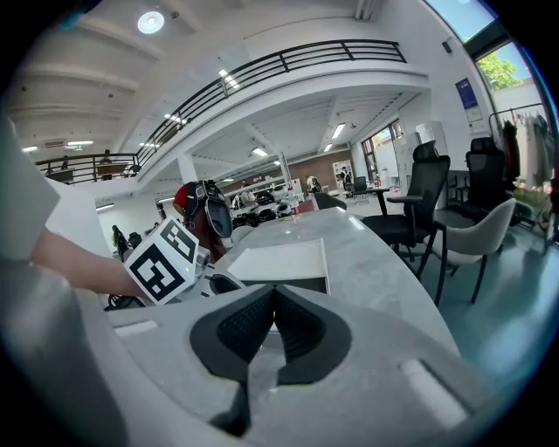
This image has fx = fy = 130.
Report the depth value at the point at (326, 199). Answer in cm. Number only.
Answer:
128.6
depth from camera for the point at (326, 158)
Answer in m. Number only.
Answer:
4.696
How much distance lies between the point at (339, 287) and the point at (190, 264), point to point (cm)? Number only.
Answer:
29.2
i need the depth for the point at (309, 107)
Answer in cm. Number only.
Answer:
234.8
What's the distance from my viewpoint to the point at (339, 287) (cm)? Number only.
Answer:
26.5
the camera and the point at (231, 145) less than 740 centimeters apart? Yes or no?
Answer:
Yes.
